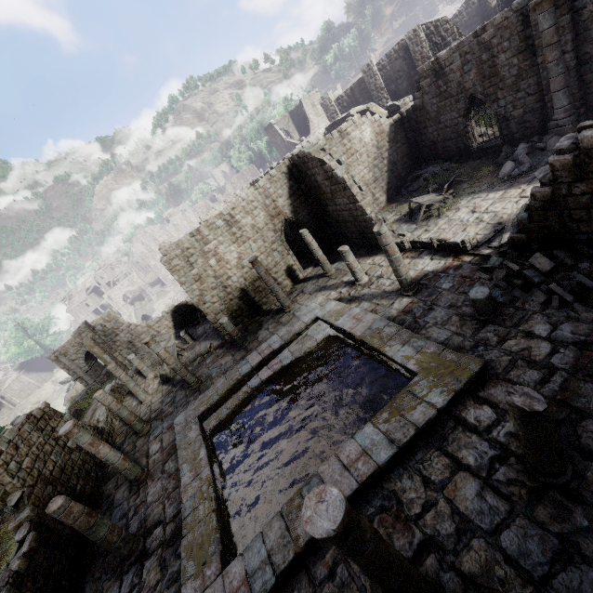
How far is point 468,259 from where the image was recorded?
12259 mm

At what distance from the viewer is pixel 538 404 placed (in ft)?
16.3

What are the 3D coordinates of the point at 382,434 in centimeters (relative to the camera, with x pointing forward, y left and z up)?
(800, -231, -371)

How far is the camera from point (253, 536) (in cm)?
854

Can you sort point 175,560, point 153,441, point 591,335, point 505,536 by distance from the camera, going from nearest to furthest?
point 505,536
point 591,335
point 175,560
point 153,441

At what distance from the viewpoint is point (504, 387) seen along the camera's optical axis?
7629mm

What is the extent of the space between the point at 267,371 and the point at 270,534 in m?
7.55

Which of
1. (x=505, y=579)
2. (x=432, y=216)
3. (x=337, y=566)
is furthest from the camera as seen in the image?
(x=432, y=216)

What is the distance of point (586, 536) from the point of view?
16.4 ft

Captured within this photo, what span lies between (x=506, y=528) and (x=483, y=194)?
15539mm

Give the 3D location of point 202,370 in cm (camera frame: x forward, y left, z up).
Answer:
(1834, 582, -456)

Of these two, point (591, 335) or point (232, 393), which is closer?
point (591, 335)

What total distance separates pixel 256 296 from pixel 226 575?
48.0 ft

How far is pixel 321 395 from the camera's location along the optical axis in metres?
11.4

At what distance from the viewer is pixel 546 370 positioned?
739 cm

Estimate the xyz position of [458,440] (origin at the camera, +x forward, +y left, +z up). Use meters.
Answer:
(7.20, -3.92, -3.48)

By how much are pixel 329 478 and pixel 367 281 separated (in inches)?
395

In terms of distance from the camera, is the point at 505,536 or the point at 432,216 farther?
the point at 432,216

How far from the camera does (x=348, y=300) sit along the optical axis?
15.2 metres

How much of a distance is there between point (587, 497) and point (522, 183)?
1430 centimetres

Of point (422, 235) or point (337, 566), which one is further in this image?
point (422, 235)

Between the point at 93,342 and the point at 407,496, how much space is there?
2619 centimetres

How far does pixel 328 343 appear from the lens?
13.7 m
